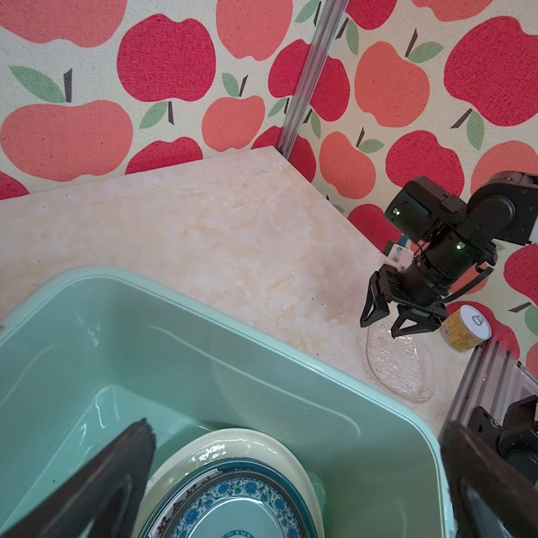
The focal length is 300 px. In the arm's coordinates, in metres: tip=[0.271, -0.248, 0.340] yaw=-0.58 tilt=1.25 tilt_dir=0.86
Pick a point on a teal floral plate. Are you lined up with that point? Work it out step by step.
Teal floral plate: pixel (235, 507)
Where the gripper would land if lowered straight down: (190, 520)
Offset right in the picture ≈ 0.041 m
Offset up in the picture ≈ 0.010 m
Picture right, in the arm's axes = (cos(yaw), sin(yaw)) = (cos(-0.58), sin(-0.58)) = (0.836, -0.548)
Picture up, in the arm's axes = (-sin(yaw), cos(yaw)) = (0.548, 0.836)
Move = offset right × picture right + offset up × picture up = 0.041 × (0.836, -0.548) + 0.010 × (0.548, 0.836) = (0.040, -0.014) m
Target = tip + move = (0.271, -0.248) + (0.040, -0.014) = (0.311, -0.262) m
Length of the move = √(0.040² + (-0.014)²) = 0.042 m
Lined up (within 0.02 m)? 0.042 ≥ 0.02, so no
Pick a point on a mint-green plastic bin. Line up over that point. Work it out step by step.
Mint-green plastic bin: pixel (197, 354)
Where the gripper would land if lowered straight down: (190, 520)
Offset right in the picture ≈ -0.029 m, ignoring height (the point only appears right of the landing spot because of the viewpoint)
Offset up in the picture ≈ 0.111 m
Picture right, in the arm's axes = (cos(yaw), sin(yaw)) = (cos(-0.58), sin(-0.58)) = (0.836, -0.548)
Picture up, in the arm's axes = (-sin(yaw), cos(yaw)) = (0.548, 0.836)
Move = offset right × picture right + offset up × picture up = -0.029 × (0.836, -0.548) + 0.111 × (0.548, 0.836) = (0.037, 0.109) m
Target = tip + move = (0.271, -0.248) + (0.037, 0.109) = (0.308, -0.139) m
Length of the move = √(0.037² + 0.109²) = 0.115 m
Already lined up (within 0.02 m)? 0.115 ≥ 0.02, so no
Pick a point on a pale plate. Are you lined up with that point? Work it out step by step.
Pale plate: pixel (245, 442)
Where the gripper would land if lowered straight down: (190, 520)
Offset right in the picture ≈ 0.047 m
Offset up in the picture ≈ 0.069 m
Picture right, in the arm's axes = (cos(yaw), sin(yaw)) = (cos(-0.58), sin(-0.58)) = (0.836, -0.548)
Picture up, in the arm's axes = (-sin(yaw), cos(yaw)) = (0.548, 0.836)
Move = offset right × picture right + offset up × picture up = 0.047 × (0.836, -0.548) + 0.069 × (0.548, 0.836) = (0.077, 0.032) m
Target = tip + move = (0.271, -0.248) + (0.077, 0.032) = (0.348, -0.216) m
Length of the move = √(0.077² + 0.032²) = 0.083 m
Lined up (within 0.02 m)? 0.083 ≥ 0.02, so no
